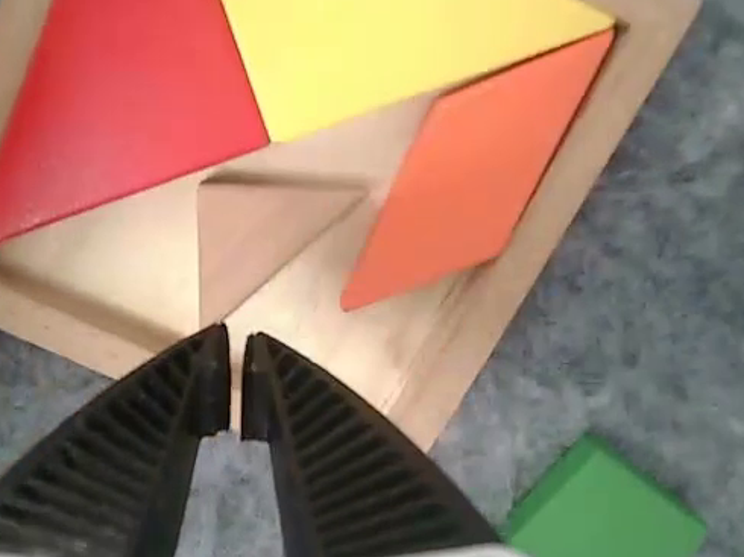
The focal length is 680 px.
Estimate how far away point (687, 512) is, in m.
0.158
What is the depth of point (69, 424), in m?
0.096
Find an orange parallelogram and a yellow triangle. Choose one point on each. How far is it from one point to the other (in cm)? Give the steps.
Orange parallelogram: pixel (474, 173), depth ≈ 13.7 cm
Yellow triangle: pixel (375, 0), depth ≈ 12.8 cm
Difference in the image plane ≈ 3.8 cm
Depth difference = 13.7 - 12.8 = 0.9 cm
Total distance = √(difference in the image plane² + depth difference²) = √(3.8² + 0.9²) = 3.9 cm
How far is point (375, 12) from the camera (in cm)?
12.9
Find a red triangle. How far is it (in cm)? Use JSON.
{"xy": [125, 76], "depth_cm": 13.3}
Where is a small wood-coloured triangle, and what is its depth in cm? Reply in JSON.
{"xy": [261, 219], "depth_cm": 14.4}
